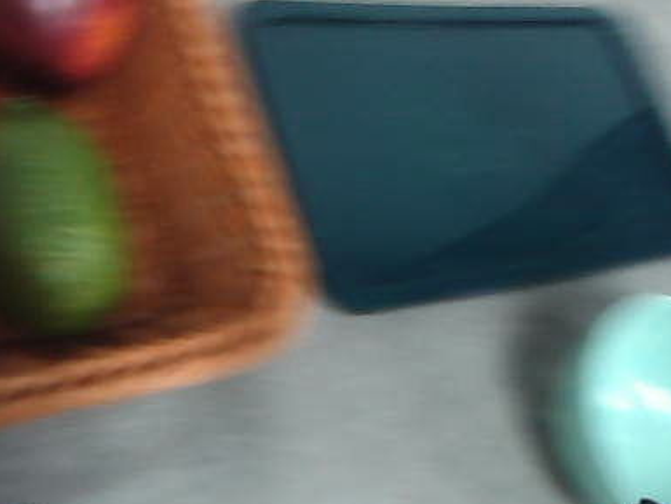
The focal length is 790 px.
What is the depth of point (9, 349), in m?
0.279
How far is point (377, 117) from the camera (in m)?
0.395
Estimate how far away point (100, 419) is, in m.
0.303
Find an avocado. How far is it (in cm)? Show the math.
Location: (35, 185)
Endpoints: (8, 102), (77, 333)
Size in pixels = sqrt((77 - 8)^2 + (333 - 102)^2) = 241 px
Real size ≈ 8.4 cm
Distance = focal length * real size / size in pixels = 790 * 8.4 / 241 = 27.5 cm
